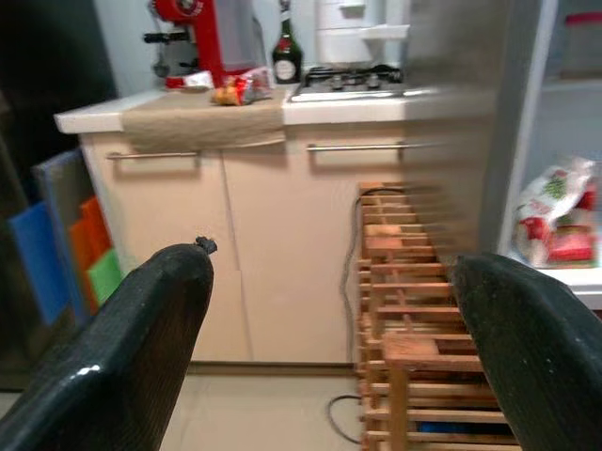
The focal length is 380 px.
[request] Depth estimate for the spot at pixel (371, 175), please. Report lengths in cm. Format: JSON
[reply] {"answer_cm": 81.1}
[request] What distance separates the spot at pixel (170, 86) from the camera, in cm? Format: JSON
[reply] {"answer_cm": 105.6}
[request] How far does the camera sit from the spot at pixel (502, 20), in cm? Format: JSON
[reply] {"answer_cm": 30.2}
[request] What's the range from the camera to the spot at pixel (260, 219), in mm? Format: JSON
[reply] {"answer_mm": 873}
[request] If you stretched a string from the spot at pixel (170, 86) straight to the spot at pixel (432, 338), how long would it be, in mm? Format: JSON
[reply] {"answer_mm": 970}
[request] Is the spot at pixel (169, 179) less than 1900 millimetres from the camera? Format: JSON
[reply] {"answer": true}
